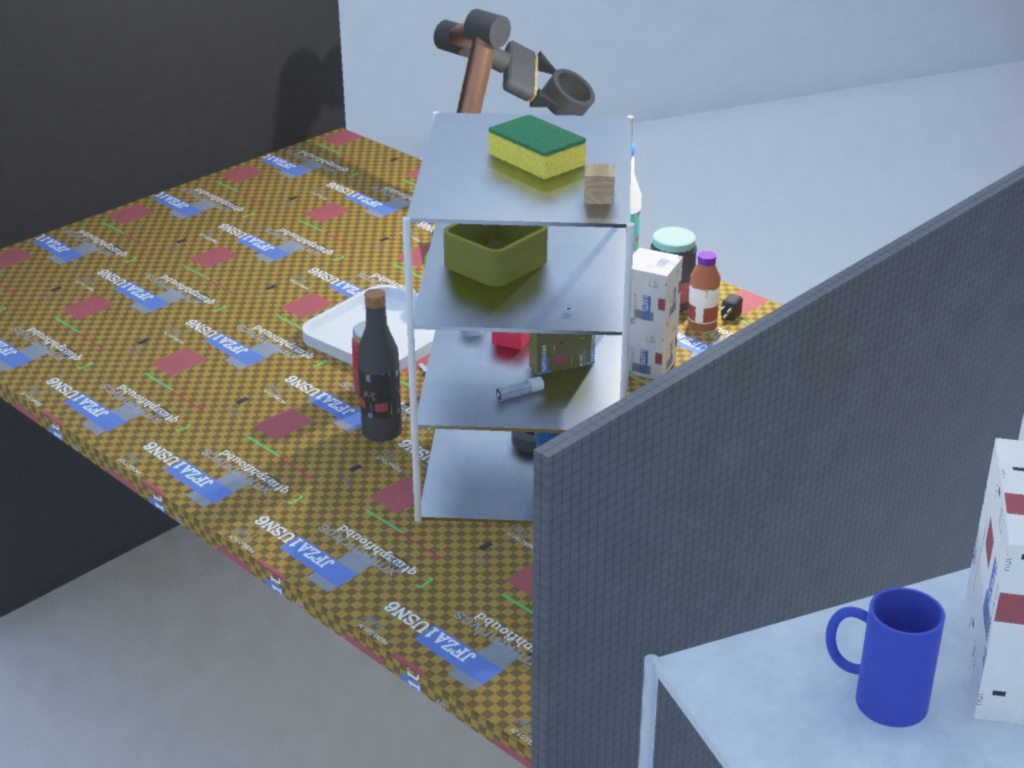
What is the distance between the camera and the sponge at (537, 146)? In feet, please. Format: JSON

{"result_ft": 6.5}

What is the distance between the camera and the box at (560, 351)? In feet, please. Format: JSON

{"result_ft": 7.0}

What is the distance between the camera and the spot at (419, 544)? In feet, please. Format: JSON

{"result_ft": 6.8}

What is the distance between the camera and the battery at (519, 388)? In feet, please. Format: JSON

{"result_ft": 6.8}

What is the distance between the camera and the bin at (493, 261)? In feet, please. Format: JSON

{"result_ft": 6.6}

What is the distance between the camera and the spot at (239, 466)? In feet, please. Format: JSON

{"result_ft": 7.3}

With the spot at (512, 253) as zero, what's the depth of the spot at (49, 751)? In feet, please. Format: JSON

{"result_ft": 2.6}

